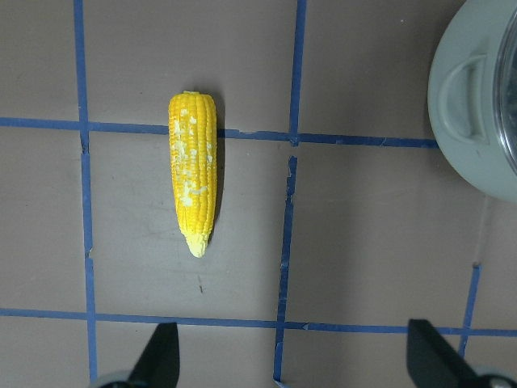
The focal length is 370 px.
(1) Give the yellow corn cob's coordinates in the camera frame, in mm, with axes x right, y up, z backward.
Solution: (-69, 62, -379)
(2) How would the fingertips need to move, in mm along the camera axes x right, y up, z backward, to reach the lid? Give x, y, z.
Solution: (180, 146, -133)
